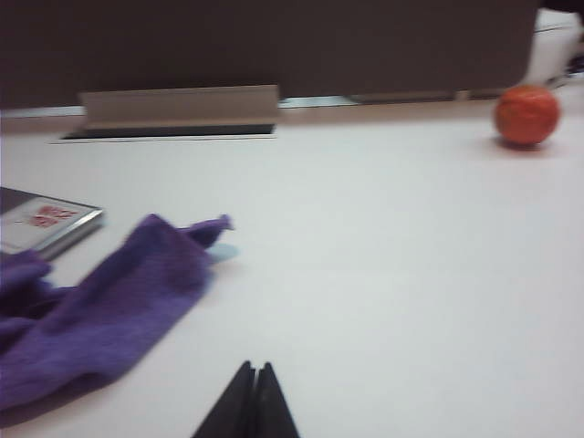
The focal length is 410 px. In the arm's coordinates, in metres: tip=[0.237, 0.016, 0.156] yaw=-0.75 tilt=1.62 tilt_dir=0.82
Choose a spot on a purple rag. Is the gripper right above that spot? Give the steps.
Purple rag: pixel (92, 311)
Spot straight below the gripper: below the image
Error right in the image ~ -0.151 m
Error up in the image ~ 0.163 m
Image right, in the arm's axes = (cos(yaw), sin(yaw)) = (cos(-0.75), sin(-0.75)) = (0.732, -0.682)
Image up, in the arm's axes = (-sin(yaw), cos(yaw)) = (0.682, 0.732)
Move = error right * image right + error up * image up = -0.151 * (0.732, -0.682) + 0.163 * (0.682, 0.732) = (0.001, 0.222) m
Goal = tip + move = (0.237, 0.016) + (0.001, 0.222) = (0.238, 0.238) m
Length of the move = sqrt(0.001**2 + 0.222**2) = 0.222 m
Lined up (within 0.02 m)? 0.222 >= 0.02, so no
